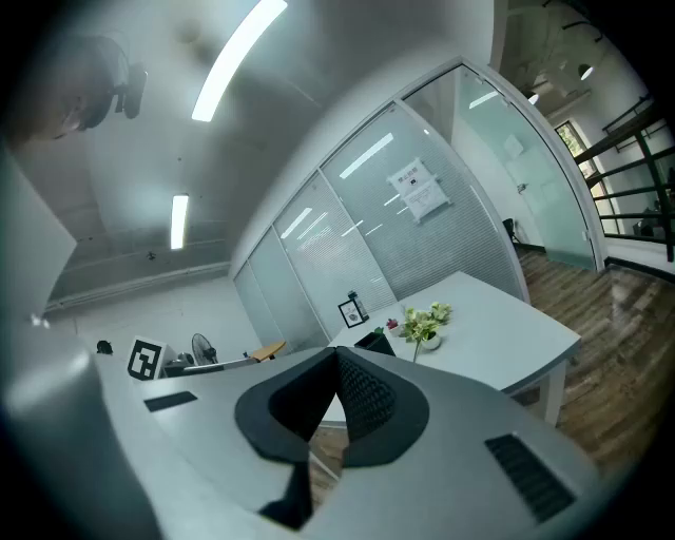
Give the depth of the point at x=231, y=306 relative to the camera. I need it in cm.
337.2 centimeters
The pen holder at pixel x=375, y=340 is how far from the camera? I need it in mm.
486 millimeters
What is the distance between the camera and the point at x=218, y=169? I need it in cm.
211.8 centimeters
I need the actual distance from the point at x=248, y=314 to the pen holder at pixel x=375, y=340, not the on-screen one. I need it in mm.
3808 millimeters
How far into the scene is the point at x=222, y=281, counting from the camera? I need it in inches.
138.2 inches
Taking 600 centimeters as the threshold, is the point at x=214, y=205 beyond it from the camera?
no
